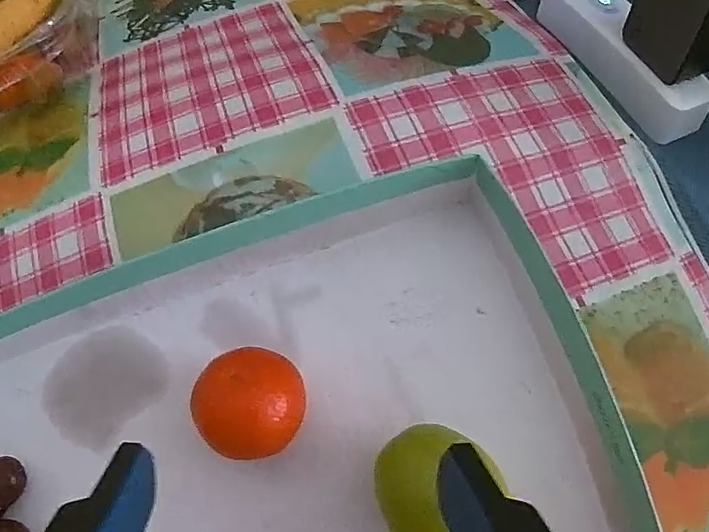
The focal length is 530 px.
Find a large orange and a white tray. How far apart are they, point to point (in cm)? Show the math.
Large orange: at (248, 401), depth ≈ 16.3 cm
White tray: at (543, 276), depth ≈ 17.1 cm
Gap across the image ≈ 11.1 cm
Depth gap = 17.1 − 16.3 = 0.8 cm
Distance = √(gap across the image² + depth gap²) = √(11.1² + 0.8²) = 11.1 cm
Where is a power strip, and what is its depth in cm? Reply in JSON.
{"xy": [619, 54], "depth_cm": 20.7}
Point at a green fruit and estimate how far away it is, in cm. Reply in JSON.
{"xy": [415, 498], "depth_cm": 14.3}
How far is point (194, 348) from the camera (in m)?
0.205
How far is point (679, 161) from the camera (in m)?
0.204
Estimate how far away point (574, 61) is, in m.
0.226
